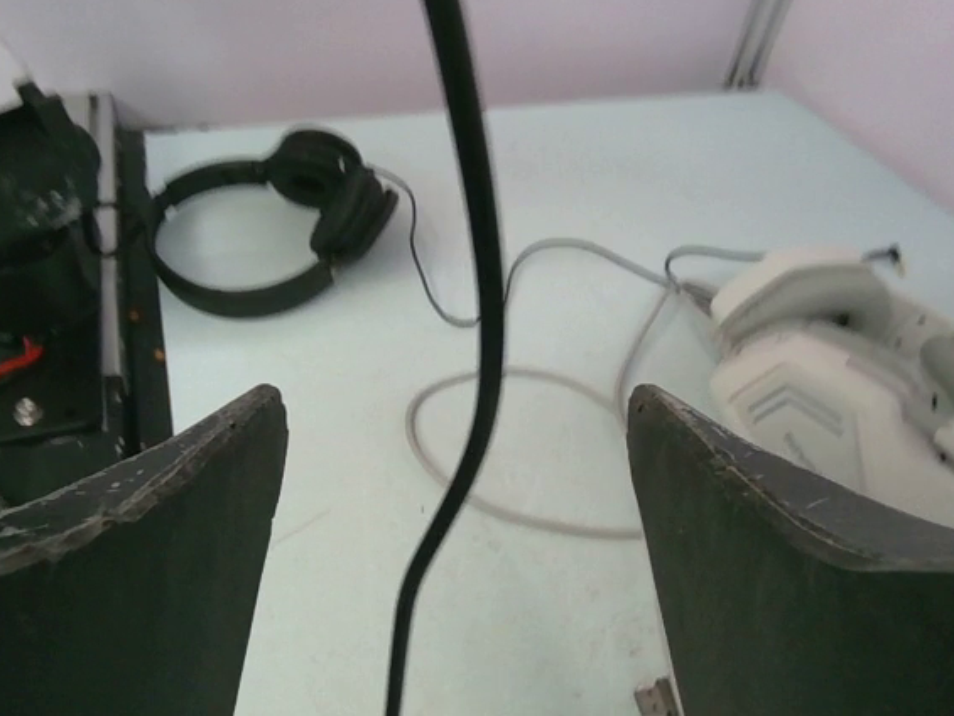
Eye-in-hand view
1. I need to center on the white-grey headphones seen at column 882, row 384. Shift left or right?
Right
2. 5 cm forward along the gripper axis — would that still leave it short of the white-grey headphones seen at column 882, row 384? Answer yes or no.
Yes
